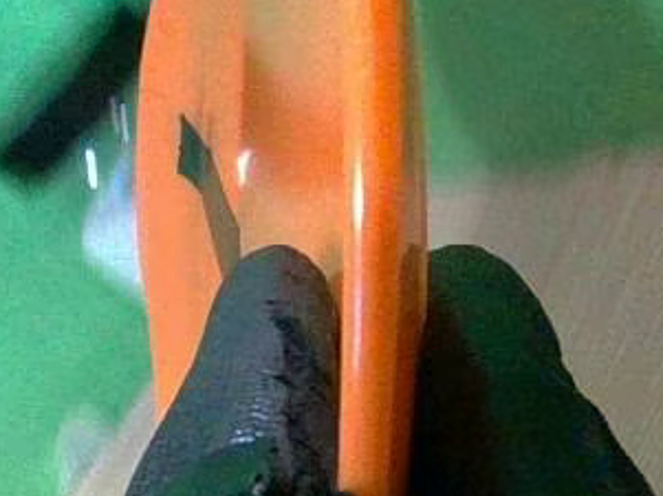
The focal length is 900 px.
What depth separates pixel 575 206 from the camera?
0.33 meters

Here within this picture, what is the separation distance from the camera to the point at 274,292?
0.255 feet

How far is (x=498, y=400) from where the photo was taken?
6.6 cm

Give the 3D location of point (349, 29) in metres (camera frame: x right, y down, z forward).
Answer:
(0.001, -0.016, 0.064)

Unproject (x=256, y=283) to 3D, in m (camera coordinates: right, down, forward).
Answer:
(-0.007, 0.003, 0.080)

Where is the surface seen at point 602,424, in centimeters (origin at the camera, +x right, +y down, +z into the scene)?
(2.0, 1.3, 6.9)

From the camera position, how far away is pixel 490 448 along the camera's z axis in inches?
2.49

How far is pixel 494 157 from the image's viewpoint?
0.36 m

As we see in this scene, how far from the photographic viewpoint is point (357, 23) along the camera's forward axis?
63 millimetres

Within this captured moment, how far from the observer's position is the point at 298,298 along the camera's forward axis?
0.08m

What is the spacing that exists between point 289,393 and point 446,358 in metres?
0.01

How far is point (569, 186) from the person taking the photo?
34.0cm

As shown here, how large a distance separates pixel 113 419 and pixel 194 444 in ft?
1.42

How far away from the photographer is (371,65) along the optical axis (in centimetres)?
6.3

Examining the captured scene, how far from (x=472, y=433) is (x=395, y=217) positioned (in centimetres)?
1.6

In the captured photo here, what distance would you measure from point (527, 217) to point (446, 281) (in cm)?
27.9

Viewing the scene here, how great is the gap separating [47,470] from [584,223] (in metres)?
0.30
